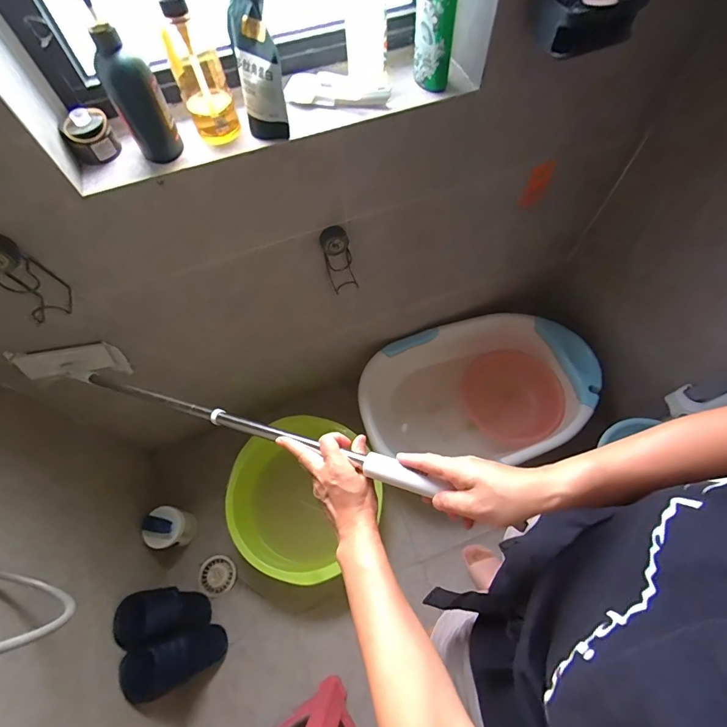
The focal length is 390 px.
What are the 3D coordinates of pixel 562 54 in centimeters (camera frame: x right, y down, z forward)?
(30.2, -46.8, 59.5)

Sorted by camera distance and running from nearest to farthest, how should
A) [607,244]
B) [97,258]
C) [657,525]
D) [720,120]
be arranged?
1. [657,525]
2. [97,258]
3. [720,120]
4. [607,244]

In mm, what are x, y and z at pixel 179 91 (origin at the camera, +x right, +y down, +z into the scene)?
(-273, -403, 583)

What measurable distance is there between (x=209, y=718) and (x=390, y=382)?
104.8 centimetres

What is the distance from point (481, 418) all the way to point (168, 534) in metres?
1.019

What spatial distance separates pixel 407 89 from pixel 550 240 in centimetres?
69.5

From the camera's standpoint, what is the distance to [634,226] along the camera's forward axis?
1.035 metres

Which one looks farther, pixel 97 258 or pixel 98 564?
pixel 98 564

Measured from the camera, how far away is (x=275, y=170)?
667 millimetres

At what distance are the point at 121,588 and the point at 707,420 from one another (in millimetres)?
1226

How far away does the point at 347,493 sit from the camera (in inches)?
17.51

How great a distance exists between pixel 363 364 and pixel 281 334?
0.308 m

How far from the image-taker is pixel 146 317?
894mm

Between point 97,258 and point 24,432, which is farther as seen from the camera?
point 24,432

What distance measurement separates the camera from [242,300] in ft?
3.283

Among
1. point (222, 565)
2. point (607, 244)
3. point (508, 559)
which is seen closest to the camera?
point (508, 559)

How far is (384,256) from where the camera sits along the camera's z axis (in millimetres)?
1053

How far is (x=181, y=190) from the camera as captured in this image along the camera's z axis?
2.068 feet

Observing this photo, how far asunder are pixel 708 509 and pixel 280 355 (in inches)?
42.25

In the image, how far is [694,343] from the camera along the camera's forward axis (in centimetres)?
105.4

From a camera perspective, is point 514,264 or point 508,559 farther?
point 514,264

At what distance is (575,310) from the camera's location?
128.3 centimetres

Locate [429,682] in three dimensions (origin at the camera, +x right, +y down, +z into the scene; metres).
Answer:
(0.054, 0.259, 0.319)
